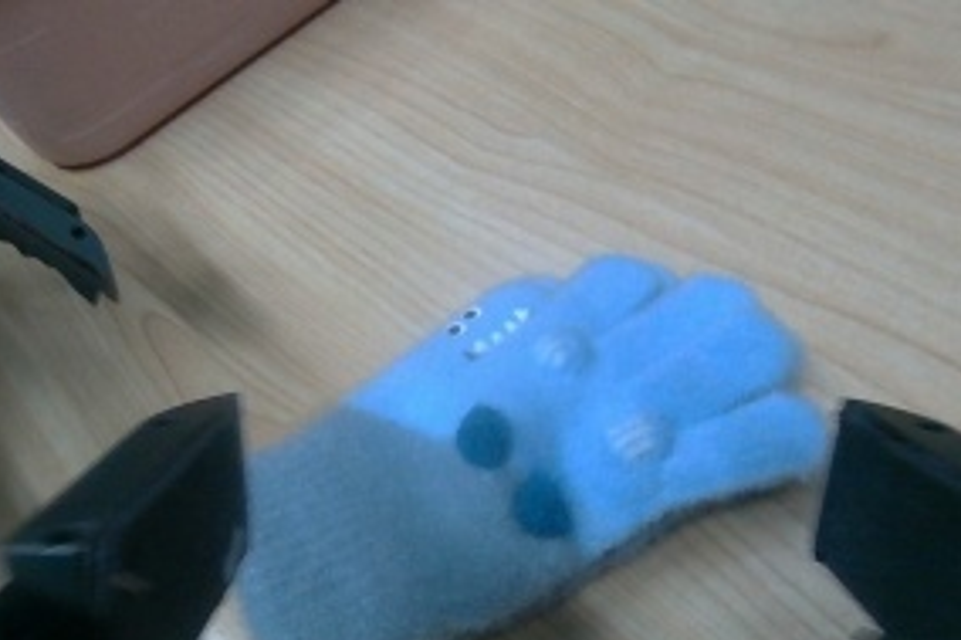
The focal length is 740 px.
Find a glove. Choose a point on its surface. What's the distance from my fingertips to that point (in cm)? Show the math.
Where the fingertips would meet: pixel (517, 448), depth ~ 11.2 cm
Glove: pixel (536, 458), depth ~ 15.9 cm
Forward = object depth - fingertip depth = 15.9 - 11.2 = 4.7 cm
Right of the fingertips ~ 0.8 cm
Down from the fingertips ~ 0.5 cm
Distance = sqrt(forward**2 + right**2 + down**2) = sqrt(4.7**2 + 0.8**2 + 0.5**2) = 4.8 cm
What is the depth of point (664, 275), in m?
0.195
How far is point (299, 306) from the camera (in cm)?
22.7
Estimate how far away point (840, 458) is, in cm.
8.9
